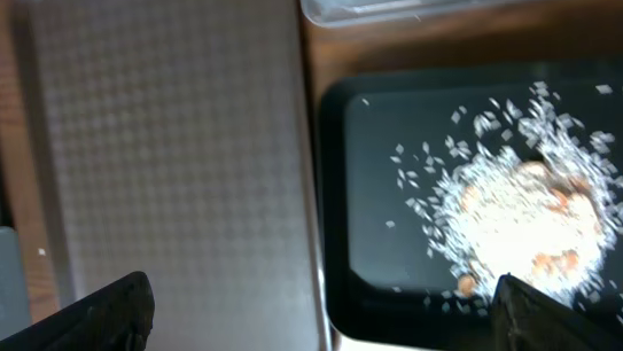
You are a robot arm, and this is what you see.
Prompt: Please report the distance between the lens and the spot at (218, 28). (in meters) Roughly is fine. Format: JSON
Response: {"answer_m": 0.31}

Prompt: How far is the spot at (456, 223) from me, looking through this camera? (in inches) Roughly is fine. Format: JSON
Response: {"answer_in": 11}

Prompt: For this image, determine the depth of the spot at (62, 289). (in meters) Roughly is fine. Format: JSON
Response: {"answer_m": 0.40}

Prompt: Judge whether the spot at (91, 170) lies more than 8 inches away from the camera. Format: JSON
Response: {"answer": true}

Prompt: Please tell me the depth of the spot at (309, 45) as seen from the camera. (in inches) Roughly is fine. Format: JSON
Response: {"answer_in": 11}

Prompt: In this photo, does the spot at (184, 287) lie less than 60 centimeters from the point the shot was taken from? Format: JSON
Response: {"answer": true}

